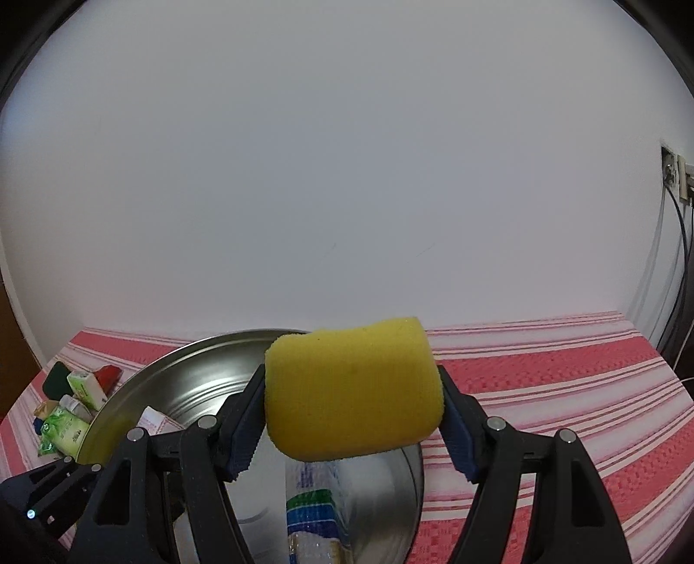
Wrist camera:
Query: How far does the red-and-white striped cloth at column 542, row 378 lie from the point of view of this shot in centimeters? Write absent for anything that's not in the picture.
Result: 21 cm
Query: Find the yellow sponge. Give the pixel, then the depth in centimeters. Write absent for anything that's not in the picture.
Result: column 351, row 391, 9 cm
Query: Can you measure the point at column 384, row 206 to the point at column 499, row 441 in centimeters?
Result: 26 cm
Query: How far away from the viewer does the point at column 384, row 395 sit in centimeters?
Result: 9 cm
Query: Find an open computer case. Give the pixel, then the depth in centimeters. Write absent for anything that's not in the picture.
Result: absent
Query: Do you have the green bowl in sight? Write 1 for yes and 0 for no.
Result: 0
